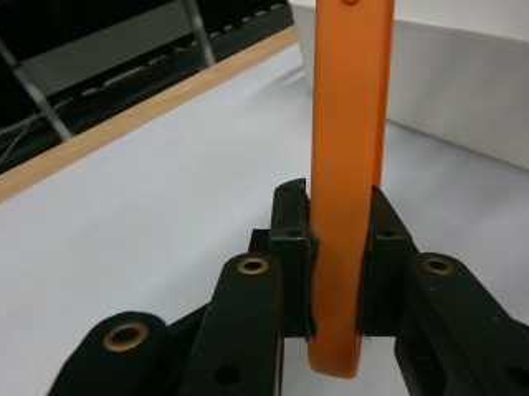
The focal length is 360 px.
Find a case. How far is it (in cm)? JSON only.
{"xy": [349, 124], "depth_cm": 7.6}
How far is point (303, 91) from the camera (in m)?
0.394
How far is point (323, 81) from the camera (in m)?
0.074
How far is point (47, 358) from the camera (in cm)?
21.8
